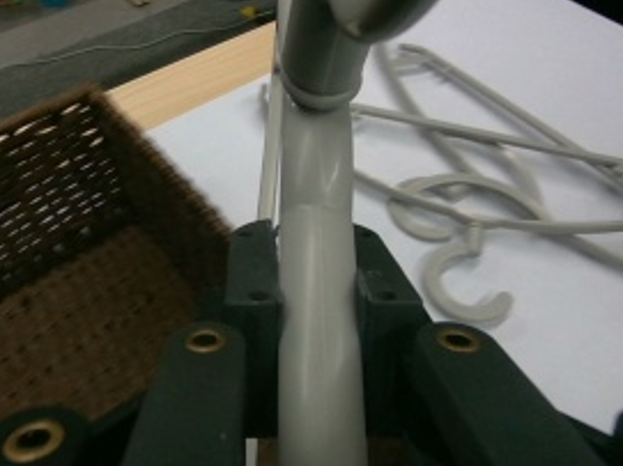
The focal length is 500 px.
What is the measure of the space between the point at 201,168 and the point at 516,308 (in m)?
0.28

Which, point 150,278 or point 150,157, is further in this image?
point 150,278

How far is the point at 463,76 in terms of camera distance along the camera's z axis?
530 mm

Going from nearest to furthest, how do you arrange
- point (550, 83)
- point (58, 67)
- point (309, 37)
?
point (309, 37) → point (550, 83) → point (58, 67)

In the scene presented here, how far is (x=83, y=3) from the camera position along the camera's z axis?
1.69m

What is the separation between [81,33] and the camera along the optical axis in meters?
1.59

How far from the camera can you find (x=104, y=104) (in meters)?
0.29

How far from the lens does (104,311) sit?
337mm

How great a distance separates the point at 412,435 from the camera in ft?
0.26

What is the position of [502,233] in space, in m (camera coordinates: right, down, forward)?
(0.156, 0.000, 0.430)

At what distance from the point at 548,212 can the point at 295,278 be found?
0.41 meters

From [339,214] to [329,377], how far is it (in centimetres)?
3.2

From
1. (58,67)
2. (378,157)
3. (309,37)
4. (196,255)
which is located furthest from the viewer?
(58,67)

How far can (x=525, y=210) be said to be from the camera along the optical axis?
435 millimetres

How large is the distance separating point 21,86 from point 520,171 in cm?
148.9

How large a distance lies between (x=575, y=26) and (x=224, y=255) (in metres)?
0.57

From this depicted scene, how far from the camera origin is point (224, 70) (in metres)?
0.54

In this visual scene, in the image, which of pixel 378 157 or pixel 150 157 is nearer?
pixel 150 157

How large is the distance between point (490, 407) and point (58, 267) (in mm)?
356

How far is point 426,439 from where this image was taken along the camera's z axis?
0.07 m

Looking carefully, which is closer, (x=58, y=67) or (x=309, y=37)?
(x=309, y=37)

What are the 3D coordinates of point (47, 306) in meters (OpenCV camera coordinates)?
(-0.186, 0.052, 0.332)

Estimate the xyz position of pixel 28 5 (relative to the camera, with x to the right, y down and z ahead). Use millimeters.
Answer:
(-1002, -808, 1653)
